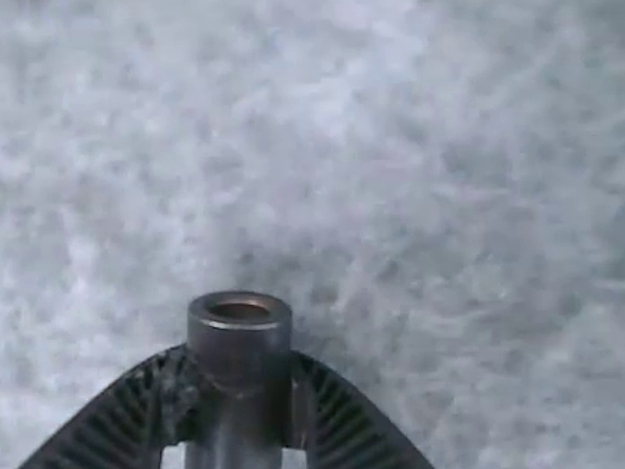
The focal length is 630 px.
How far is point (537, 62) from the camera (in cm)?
11.7
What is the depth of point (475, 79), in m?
0.118
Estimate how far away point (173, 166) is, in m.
0.120
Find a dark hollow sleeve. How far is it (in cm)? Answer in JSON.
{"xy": [239, 413], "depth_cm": 10.9}
